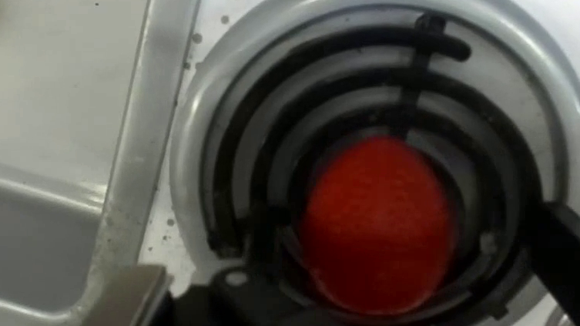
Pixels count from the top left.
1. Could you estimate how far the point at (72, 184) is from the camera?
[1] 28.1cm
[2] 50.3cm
1
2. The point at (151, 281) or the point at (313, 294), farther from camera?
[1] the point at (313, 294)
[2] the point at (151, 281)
1
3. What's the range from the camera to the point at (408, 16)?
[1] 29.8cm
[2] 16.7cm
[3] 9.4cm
2
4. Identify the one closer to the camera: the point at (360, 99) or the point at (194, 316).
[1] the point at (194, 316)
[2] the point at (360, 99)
1
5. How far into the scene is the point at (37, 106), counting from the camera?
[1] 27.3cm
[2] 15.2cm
1
